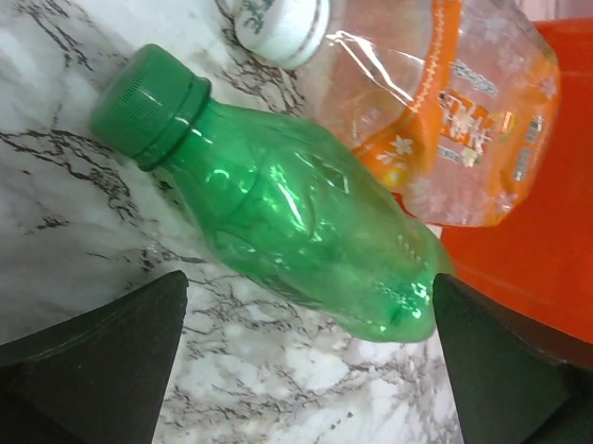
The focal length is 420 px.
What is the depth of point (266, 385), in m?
0.220
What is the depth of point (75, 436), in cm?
8.3
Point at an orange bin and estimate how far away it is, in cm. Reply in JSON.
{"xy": [573, 260], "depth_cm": 27.8}
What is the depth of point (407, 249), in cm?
16.6
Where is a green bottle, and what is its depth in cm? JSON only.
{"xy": [285, 206], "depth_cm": 12.6}
